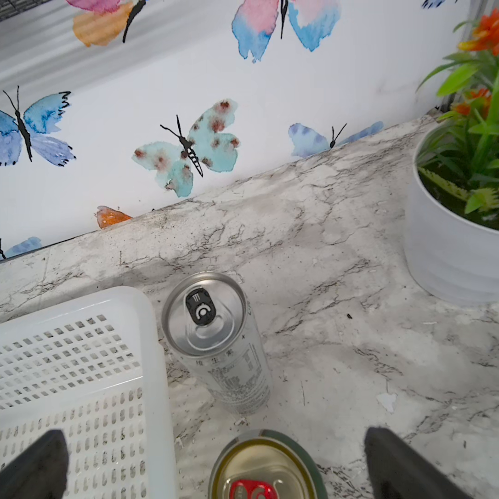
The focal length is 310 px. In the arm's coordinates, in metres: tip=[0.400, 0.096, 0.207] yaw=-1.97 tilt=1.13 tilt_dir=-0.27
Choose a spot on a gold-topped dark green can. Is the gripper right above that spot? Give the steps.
Gold-topped dark green can: at (267, 492)
Spot straight below the gripper: (252, 481)
Offset right in the picture: about 0.007 m
Offset up in the picture: about -0.005 m
Picture right, in the arm's axes = (cos(yaw), sin(yaw)) = (cos(-1.97), sin(-1.97)) = (-0.389, -0.921)
Picture up, in the arm's axes = (-sin(yaw), cos(yaw)) = (0.921, -0.389)
Move = offset right * picture right + offset up * picture up = 0.007 * (-0.389, -0.921) + (-0.005) * (0.921, -0.389) = (-0.007, -0.005) m
Target = tip + move = (0.400, 0.096) + (-0.007, -0.005) = (0.393, 0.091) m
Distance to move = sqrt((-0.007)^2 + (-0.005)^2) = 0.009 m
Lined up (within 0.02 m)? 0.009 < 0.02, so yes
